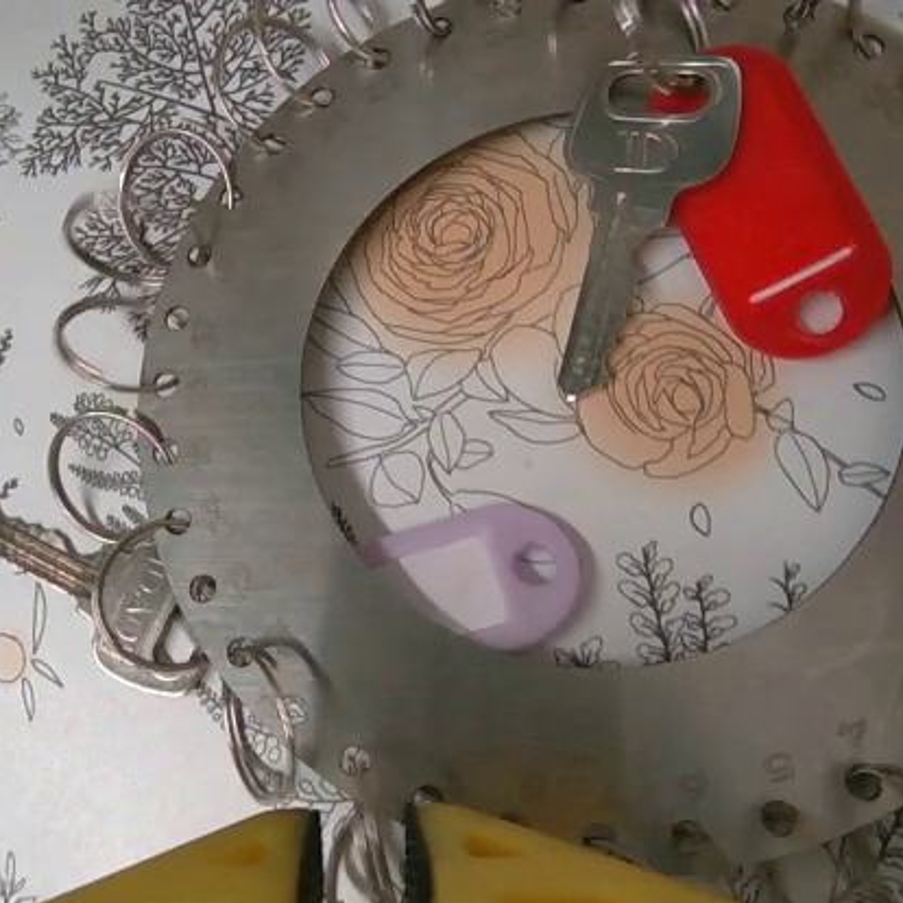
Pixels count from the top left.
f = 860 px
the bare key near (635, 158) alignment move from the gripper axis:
4.3 centimetres right / 6.7 centimetres up.
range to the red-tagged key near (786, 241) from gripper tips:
10.0 centimetres.
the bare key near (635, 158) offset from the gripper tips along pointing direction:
7.2 centimetres.
